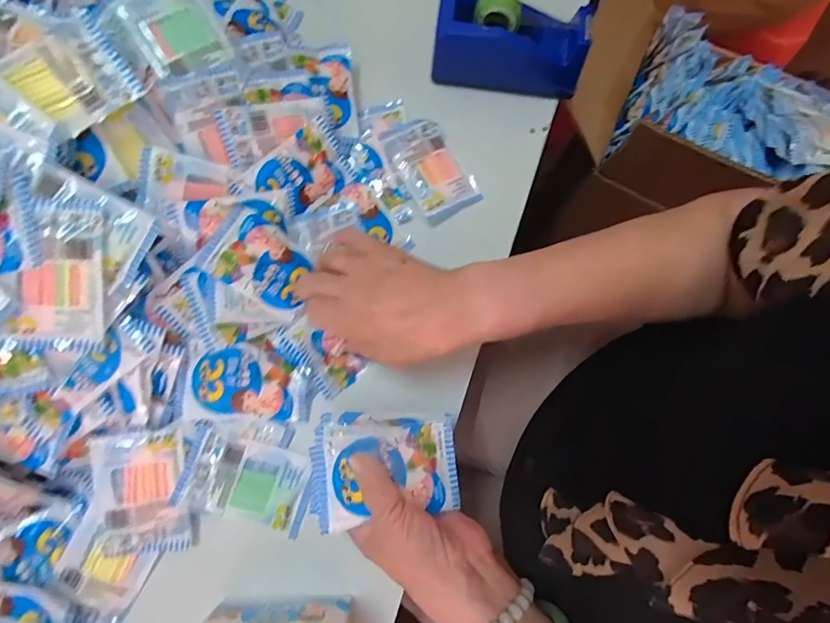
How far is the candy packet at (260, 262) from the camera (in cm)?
39.5
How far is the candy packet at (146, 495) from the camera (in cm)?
36.6
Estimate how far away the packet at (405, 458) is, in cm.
35.2
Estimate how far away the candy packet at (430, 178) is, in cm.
45.4
